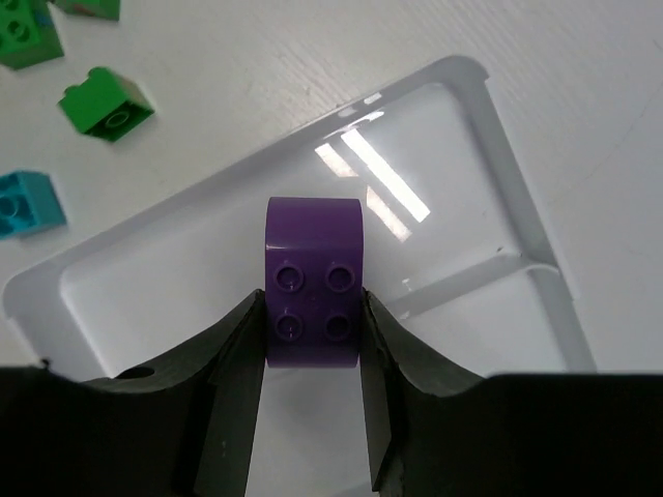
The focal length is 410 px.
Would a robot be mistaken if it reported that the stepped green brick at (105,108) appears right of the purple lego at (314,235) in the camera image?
yes
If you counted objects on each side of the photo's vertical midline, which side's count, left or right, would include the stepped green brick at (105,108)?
left
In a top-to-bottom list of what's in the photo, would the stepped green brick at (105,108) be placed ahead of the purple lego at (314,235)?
yes
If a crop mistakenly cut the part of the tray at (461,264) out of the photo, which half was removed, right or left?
right
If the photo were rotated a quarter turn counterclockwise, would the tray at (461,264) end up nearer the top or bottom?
top
